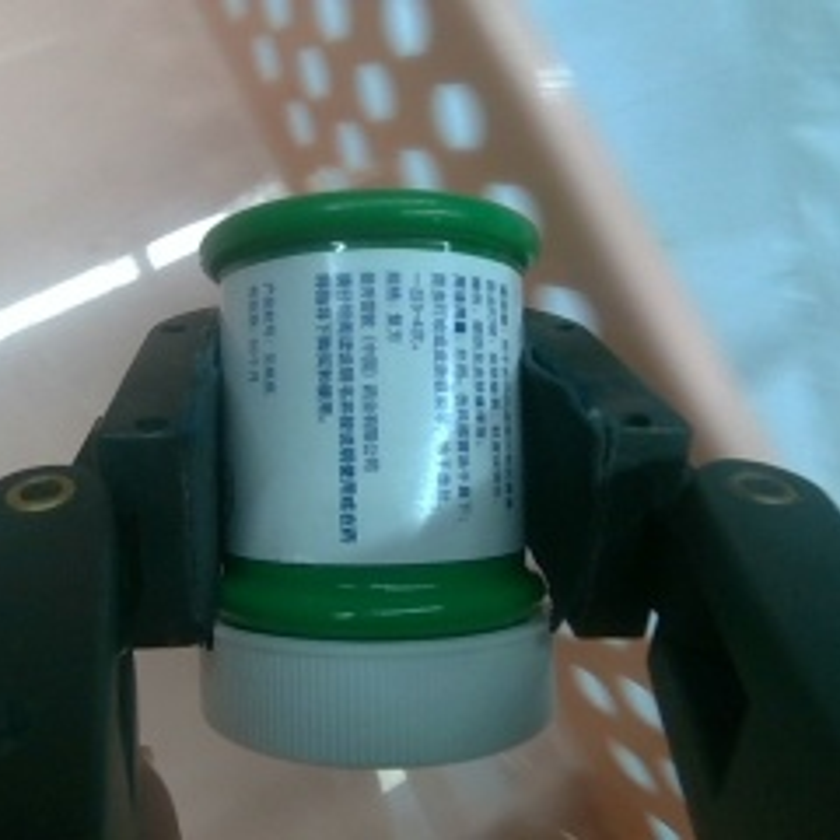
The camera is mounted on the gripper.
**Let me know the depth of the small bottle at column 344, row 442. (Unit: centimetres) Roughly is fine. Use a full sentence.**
The z-distance from the camera to the small bottle at column 344, row 442 is 7 cm.

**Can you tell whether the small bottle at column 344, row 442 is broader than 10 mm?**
yes

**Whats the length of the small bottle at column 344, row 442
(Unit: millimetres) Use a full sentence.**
A ruler laid along the small bottle at column 344, row 442 would read about 57 mm.

